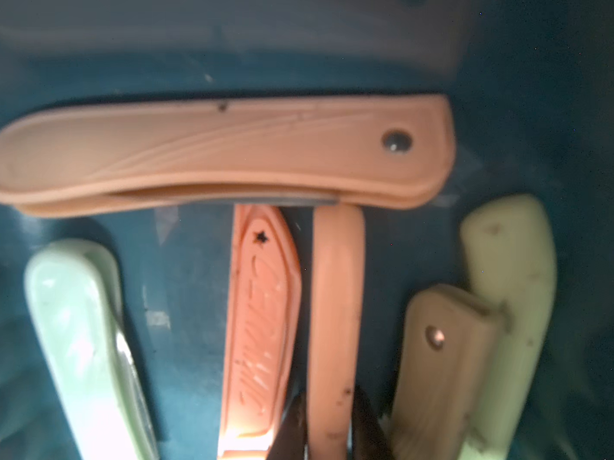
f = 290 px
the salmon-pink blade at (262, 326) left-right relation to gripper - left
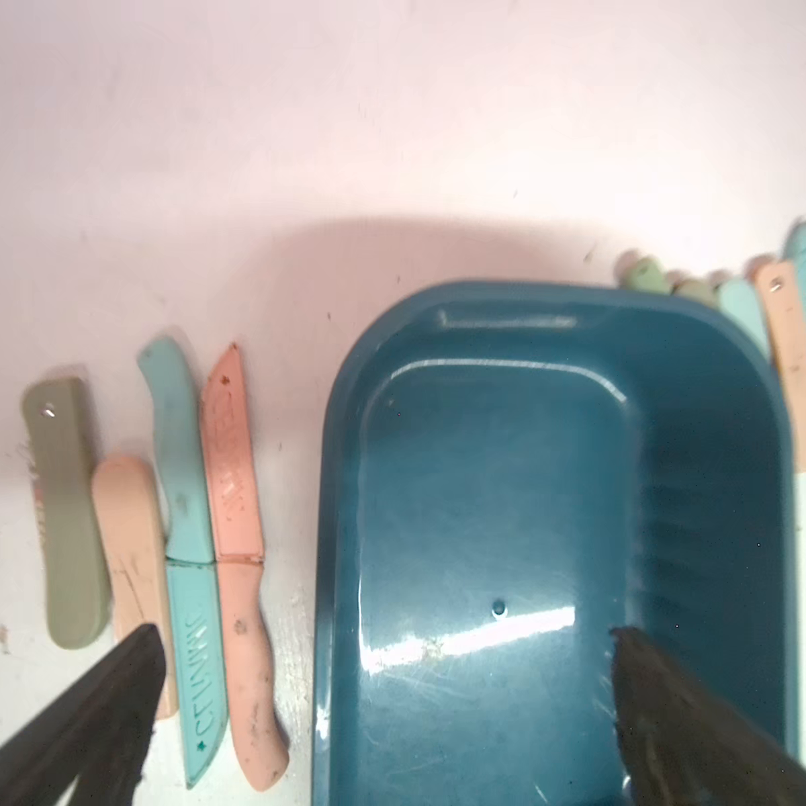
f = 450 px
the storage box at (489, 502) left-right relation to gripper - right
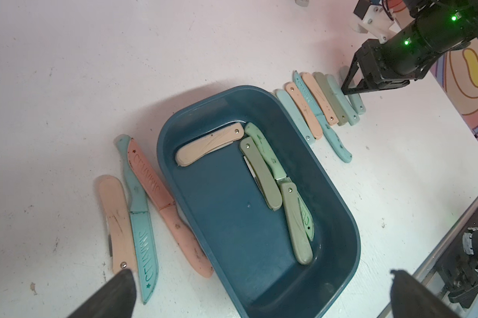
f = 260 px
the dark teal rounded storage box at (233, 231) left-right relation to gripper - left
